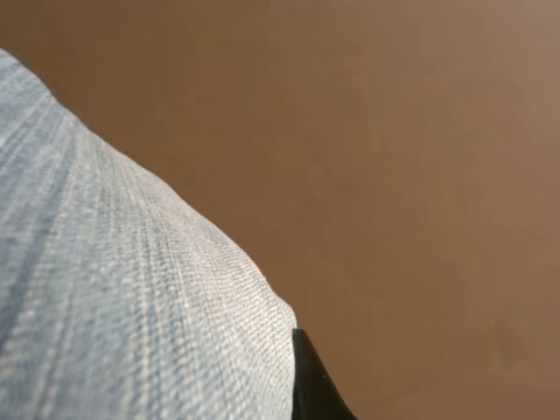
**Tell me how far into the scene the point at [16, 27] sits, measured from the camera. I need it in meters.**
0.289 m

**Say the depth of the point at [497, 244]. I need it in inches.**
15.3 in

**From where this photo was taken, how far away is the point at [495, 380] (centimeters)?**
53.5 cm

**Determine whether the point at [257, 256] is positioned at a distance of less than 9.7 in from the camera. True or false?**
false

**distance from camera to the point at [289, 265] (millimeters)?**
422 mm

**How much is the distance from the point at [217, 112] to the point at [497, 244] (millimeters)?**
306 mm

